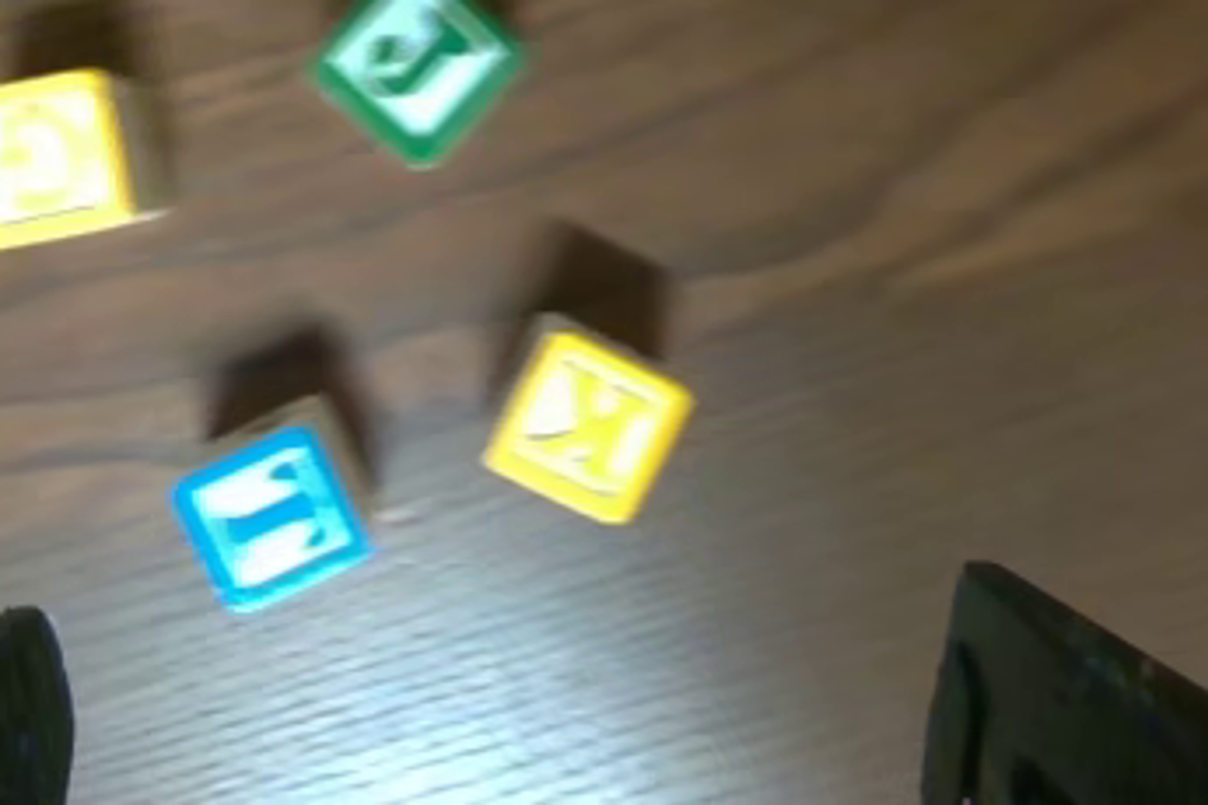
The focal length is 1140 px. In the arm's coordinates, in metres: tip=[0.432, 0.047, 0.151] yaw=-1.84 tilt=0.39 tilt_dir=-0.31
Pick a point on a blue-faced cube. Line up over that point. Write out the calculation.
Blue-faced cube: pixel (264, 505)
Where the gripper would land: (466, 403)
Offset right in the image ≈ -0.039 m
Offset up in the image ≈ -0.016 m
Image right, in the arm's axes = (cos(yaw), sin(yaw)) = (cos(-1.84), sin(-1.84)) = (-0.266, -0.964)
Image up, in the arm's axes = (-sin(yaw), cos(yaw)) = (0.964, -0.266)
Move = offset right × image right + offset up × image up = -0.039 × (-0.266, -0.964) + (-0.016) × (0.964, -0.266) = (-0.005, 0.042) m
Goal = tip + move = (0.432, 0.047) + (-0.005, 0.042) = (0.427, 0.089) m
Distance to move = √((-0.005)² + 0.042²) = 0.042 m
Lined up to begin with (within 0.02 m)? 0.042 ≥ 0.02, so no
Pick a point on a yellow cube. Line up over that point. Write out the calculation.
Yellow cube: pixel (600, 407)
Where the gripper would land: (466, 403)
Offset right in the image ≈ 0.026 m
Offset up in the image ≈ 0.004 m
Image right, in the arm's axes = (cos(yaw), sin(yaw)) = (cos(-1.84), sin(-1.84)) = (-0.266, -0.964)
Image up, in the arm's axes = (-sin(yaw), cos(yaw)) = (0.964, -0.266)
Move = offset right × image right + offset up × image up = 0.026 × (-0.266, -0.964) + 0.004 × (0.964, -0.266) = (-0.003, -0.026) m
Goal = tip + move = (0.432, 0.047) + (-0.003, -0.026) = (0.429, 0.021) m
Distance to move = √((-0.003)² + (-0.026)²) = 0.026 m
Lined up to begin with (within 0.02 m)? 0.026 ≥ 0.02, so no
